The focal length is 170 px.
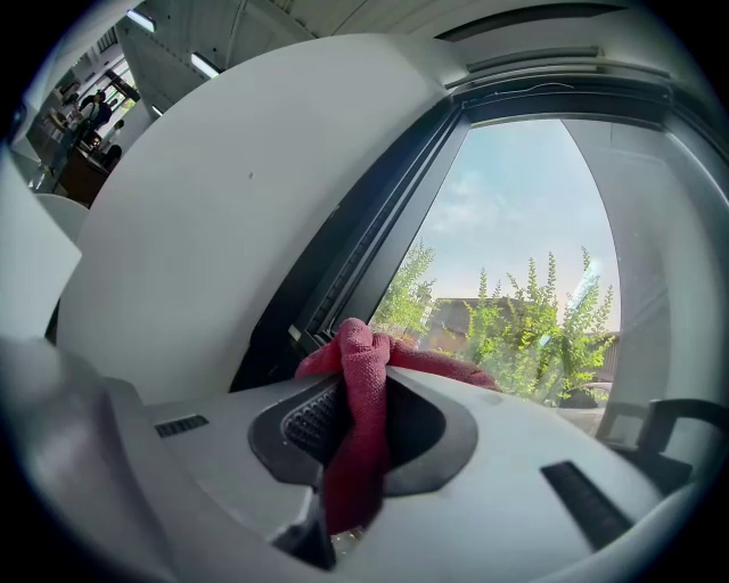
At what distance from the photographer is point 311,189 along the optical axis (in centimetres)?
19.7

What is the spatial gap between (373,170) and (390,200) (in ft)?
0.227

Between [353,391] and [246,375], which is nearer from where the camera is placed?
[353,391]

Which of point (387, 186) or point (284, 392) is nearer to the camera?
point (284, 392)

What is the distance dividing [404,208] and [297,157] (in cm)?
16.8

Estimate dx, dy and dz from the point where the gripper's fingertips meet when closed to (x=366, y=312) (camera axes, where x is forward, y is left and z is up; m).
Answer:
(0.135, -0.002, 0.014)

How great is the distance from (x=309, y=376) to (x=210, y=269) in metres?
0.159

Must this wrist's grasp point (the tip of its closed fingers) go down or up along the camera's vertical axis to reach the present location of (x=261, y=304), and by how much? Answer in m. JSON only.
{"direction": "up", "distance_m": 0.030}

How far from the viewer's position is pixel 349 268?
0.211 m

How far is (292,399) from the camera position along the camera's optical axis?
61 mm

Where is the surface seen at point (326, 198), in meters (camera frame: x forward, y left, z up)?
(0.213, 0.058, 0.116)

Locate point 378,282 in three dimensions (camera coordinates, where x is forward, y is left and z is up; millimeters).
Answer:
(247, -13, 3)

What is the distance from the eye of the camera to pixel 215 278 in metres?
0.147

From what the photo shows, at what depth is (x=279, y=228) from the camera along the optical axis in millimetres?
182

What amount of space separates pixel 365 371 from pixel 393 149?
34.8 centimetres

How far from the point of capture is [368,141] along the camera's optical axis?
233 mm

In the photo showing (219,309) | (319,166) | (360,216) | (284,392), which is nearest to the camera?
(284,392)

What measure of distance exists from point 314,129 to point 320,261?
0.181 metres

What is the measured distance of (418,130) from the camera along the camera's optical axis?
289 mm

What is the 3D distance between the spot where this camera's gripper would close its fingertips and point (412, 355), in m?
0.036

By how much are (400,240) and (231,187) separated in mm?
231

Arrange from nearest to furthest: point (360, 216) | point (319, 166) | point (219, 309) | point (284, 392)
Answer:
point (284, 392) < point (219, 309) < point (319, 166) < point (360, 216)

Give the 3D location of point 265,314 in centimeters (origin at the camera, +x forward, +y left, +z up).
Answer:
(18.9, 12.7, -3.6)

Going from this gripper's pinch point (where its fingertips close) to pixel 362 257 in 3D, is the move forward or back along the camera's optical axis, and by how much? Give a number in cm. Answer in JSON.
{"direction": "forward", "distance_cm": 11.1}

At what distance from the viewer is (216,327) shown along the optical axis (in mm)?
154

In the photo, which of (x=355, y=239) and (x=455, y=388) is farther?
(x=355, y=239)

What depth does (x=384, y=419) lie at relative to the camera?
0.080 meters
